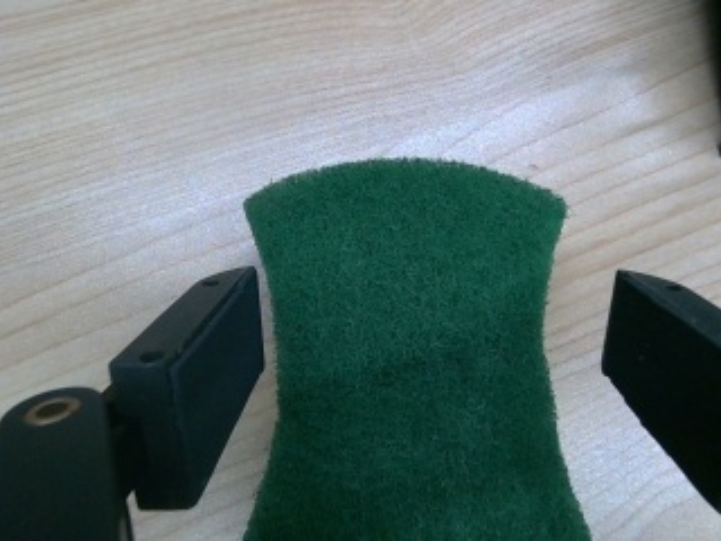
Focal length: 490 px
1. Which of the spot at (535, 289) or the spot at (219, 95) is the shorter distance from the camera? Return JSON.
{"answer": "spot at (535, 289)"}
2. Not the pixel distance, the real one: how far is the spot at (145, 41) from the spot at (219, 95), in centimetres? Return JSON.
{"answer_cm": 2.9}
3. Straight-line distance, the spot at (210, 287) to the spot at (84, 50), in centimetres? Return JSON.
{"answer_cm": 10.6}
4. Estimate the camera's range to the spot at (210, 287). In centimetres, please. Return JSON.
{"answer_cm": 9.2}
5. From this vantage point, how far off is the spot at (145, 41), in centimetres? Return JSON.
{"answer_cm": 15.1}
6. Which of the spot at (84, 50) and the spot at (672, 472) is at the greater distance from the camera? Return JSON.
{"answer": "spot at (84, 50)"}
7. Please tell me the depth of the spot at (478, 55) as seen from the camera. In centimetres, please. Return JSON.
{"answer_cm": 14.9}
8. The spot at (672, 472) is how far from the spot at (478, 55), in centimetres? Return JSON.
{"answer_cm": 13.1}
